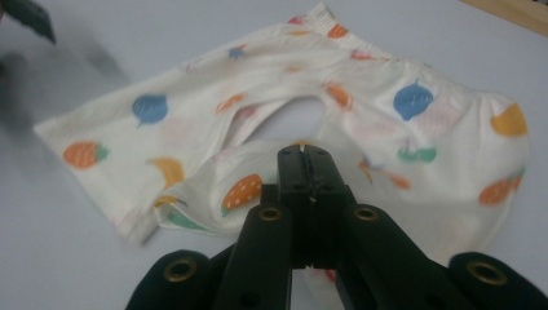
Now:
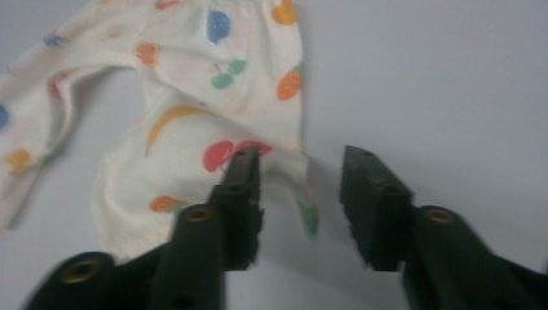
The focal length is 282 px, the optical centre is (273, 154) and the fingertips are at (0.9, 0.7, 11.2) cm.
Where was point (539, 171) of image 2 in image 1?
out of view
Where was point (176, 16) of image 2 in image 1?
[372, 71]
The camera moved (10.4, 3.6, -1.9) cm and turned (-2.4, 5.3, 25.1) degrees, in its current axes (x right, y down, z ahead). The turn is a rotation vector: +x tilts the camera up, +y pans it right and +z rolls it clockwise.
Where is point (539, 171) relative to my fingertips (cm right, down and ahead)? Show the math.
Same point in image 1: out of view, so can't triangulate
Estimated depth ~ 14.1 cm
Right of the camera = (x - centre x) * depth / focal length = (539 - 273) * 14.1 / 282 = 13.3 cm
Down from the camera = (y - centre y) * depth / focal length = (171 - 154) * 14.1 / 282 = 0.8 cm
Offset = (right, down, depth) - fingertips = (13.3, 0.8, 14.1) - (0.9, 0.7, 11.2) = (12.4, 0.1, 2.9) cm
Between the fingers? no
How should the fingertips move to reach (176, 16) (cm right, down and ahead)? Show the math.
Same point in image 1: (372, 71)
Lens distortion: small
With the camera's turn undone = (372, 71) rotated by (2.4, -5.3, -25.1) degrees = (299, 32)
Shift in x = 299 - 176 = 123 px
Pixels from centre = 299 - 273 = 26 px
Depth = (focal length * move right - pixels from centre * move ahead) / shift = (282 * 10.4 - 26 * (-1.9)) / 123 = (2932.8 - (-49.4)) / 123 = 2982.2 / 123 = 24.2 cm
Right of the camera ~ -8.4 cm
Down from the camera ~ -12.0 cm
Offset = (right, down, depth) - fingertips = (-8.4, -12.0, 24.2) - (0.9, 0.7, 11.2) = (-9.3, -12.7, 13.0) cm
Between the fingers? no
